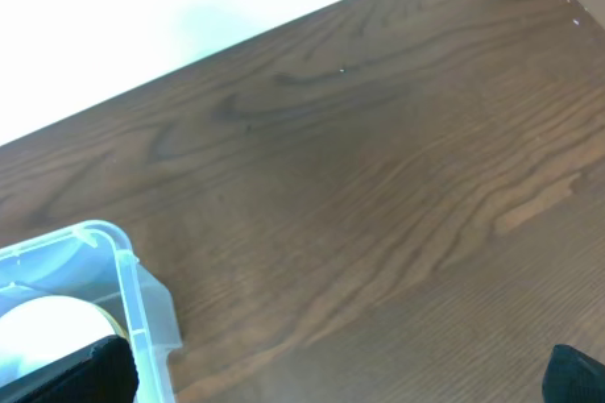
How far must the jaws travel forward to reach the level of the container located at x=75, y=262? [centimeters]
20.5 cm.
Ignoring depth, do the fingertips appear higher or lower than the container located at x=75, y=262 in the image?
The fingertips are lower in the image.
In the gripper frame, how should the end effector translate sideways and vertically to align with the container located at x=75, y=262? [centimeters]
You'd move 19.5 cm to the left and 9.0 cm down.
